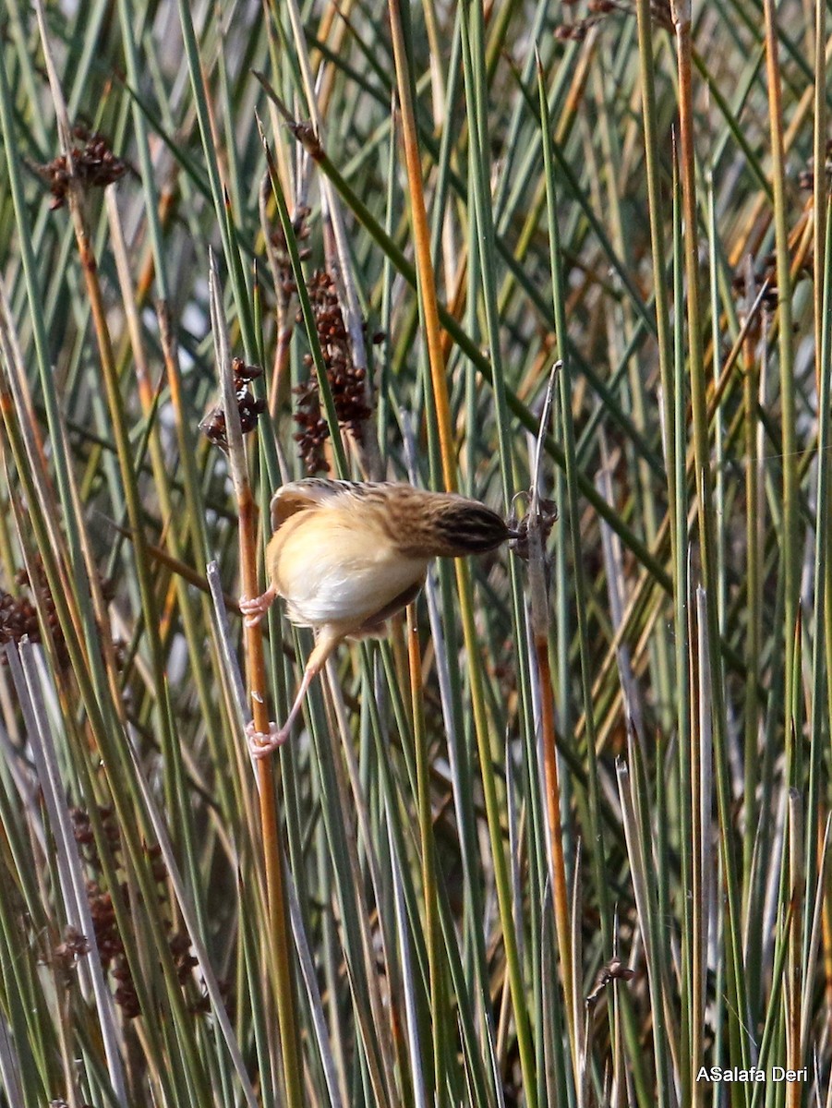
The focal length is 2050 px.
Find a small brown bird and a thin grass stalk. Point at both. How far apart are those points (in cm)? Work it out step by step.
Small brown bird: pixel (359, 561), depth ≈ 55.2 cm
Thin grass stalk: pixel (576, 541), depth ≈ 56.1 cm
Gap in the image plane ≈ 5.9 cm
Depth gap = 56.1 − 55.2 = 0.9 cm
Distance = √(gap in the image plane² + depth gap²) = √(5.9² + 0.9²) = 6.0 cm
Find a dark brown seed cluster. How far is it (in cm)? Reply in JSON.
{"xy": [110, 921], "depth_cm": 64.8}
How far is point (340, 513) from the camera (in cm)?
56.4
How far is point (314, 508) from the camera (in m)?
0.580
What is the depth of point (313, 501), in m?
0.579
